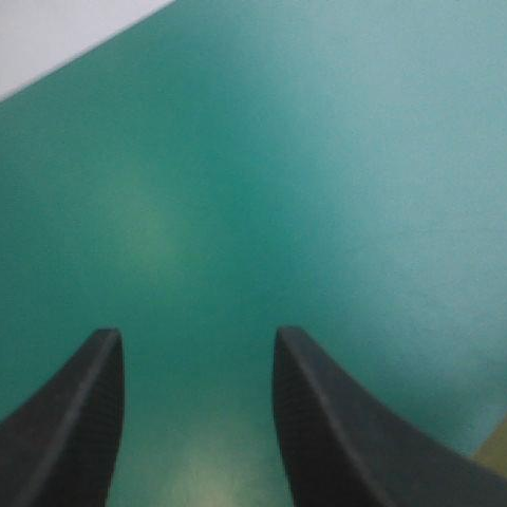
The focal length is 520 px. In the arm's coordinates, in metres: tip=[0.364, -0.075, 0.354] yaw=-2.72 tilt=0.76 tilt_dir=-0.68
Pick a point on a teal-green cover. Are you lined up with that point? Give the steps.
Teal-green cover: pixel (283, 160)
Spot straight below the gripper: (358, 375)
Gap right in the picture ≈ -0.040 m
Gap up in the picture ≈ 0.172 m
Picture right, in the arm's axes = (cos(yaw), sin(yaw)) = (cos(-2.72), sin(-2.72)) = (-0.912, -0.409)
Picture up, in the arm's axes = (-sin(yaw), cos(yaw)) = (0.409, -0.912)
Move = gap right × picture right + gap up × picture up = -0.040 × (-0.912, -0.409) + 0.172 × (0.409, -0.912) = (0.107, -0.141) m
Target = tip + move = (0.364, -0.075) + (0.107, -0.141) = (0.471, -0.216) m
Length of the move = √(0.107² + (-0.141)²) = 0.177 m
Lined up (within 0.02 m)? 0.177 ≥ 0.02, so no
